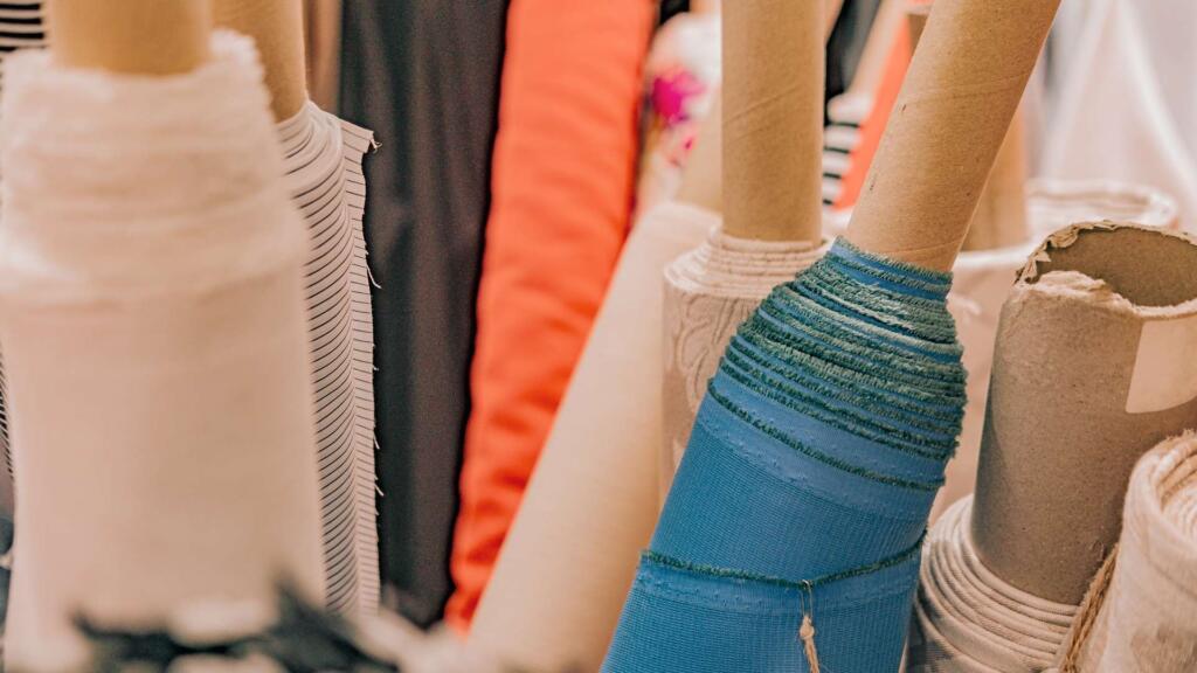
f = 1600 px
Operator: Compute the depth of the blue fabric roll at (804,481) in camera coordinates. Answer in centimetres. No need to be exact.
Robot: ~73cm.
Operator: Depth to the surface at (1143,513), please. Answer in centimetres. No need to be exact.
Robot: ~70cm.
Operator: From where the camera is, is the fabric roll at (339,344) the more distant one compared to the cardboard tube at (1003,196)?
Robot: No.
